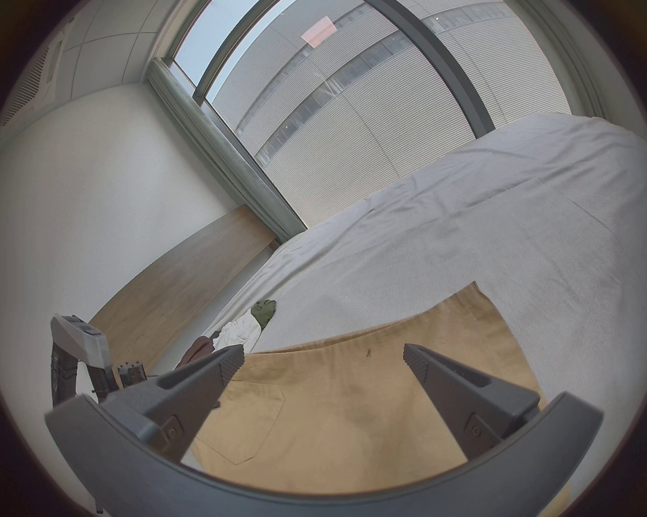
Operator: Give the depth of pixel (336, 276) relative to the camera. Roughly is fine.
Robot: 0.41 m.
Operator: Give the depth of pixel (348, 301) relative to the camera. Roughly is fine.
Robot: 0.30 m.
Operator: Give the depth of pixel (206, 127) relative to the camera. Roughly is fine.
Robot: 0.98 m.
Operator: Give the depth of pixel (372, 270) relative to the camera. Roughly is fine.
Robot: 0.33 m.
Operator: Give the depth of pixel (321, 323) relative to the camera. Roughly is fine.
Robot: 0.30 m.
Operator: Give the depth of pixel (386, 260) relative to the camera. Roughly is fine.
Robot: 0.33 m.
